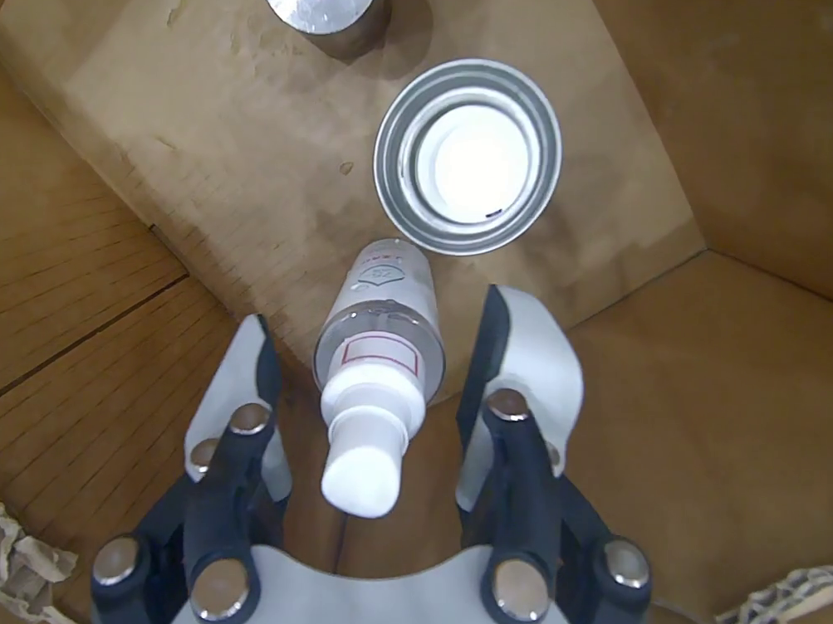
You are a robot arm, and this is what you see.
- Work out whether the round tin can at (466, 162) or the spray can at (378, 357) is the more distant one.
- the round tin can
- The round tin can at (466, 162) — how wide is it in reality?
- 0.060 meters
